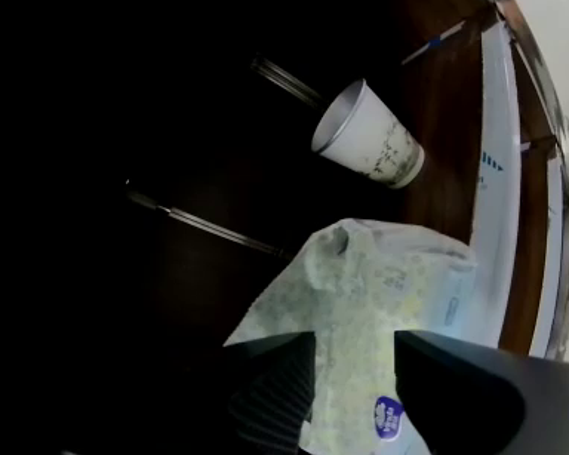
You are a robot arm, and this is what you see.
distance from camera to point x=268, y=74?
About 41.1cm from the camera.

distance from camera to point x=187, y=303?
About 38.3cm from the camera.

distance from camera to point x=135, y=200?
About 35.4cm from the camera.

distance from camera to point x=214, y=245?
About 39.4cm from the camera.

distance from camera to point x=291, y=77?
About 42.6cm from the camera.

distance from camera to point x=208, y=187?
About 38.9cm from the camera.

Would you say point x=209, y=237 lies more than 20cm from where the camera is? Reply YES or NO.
YES

